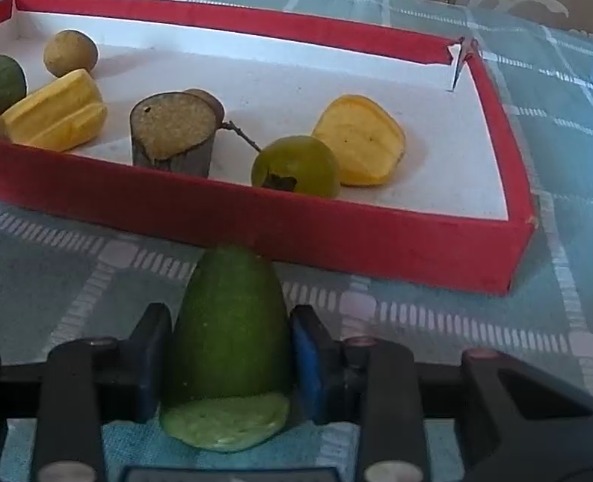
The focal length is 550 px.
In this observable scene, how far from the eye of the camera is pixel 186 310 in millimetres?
137

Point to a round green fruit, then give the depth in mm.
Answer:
(296, 164), 207 mm

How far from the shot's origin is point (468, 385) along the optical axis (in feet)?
0.289

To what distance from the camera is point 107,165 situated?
0.183 meters

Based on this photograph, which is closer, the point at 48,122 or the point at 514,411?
the point at 514,411

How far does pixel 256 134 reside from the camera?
273mm

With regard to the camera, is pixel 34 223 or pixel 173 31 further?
pixel 173 31

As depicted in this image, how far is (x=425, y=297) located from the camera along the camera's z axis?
20.4cm

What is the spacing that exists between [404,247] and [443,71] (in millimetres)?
188

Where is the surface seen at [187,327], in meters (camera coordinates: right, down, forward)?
(-0.026, 0.021, 0.131)

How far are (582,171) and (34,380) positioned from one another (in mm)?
312

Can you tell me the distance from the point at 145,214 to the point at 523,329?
0.146 metres

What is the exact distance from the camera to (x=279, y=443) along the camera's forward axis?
0.488ft

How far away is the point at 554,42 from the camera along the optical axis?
0.509 metres

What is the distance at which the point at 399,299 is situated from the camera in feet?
0.660

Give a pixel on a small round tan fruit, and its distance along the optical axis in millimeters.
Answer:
[72, 54], 280 millimeters

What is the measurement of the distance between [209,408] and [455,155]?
0.679 ft

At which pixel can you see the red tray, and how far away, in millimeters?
[321, 231], 192 millimeters

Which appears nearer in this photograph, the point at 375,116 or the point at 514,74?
the point at 375,116

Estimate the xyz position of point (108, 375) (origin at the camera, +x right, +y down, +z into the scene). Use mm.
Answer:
(-31, 23, 89)
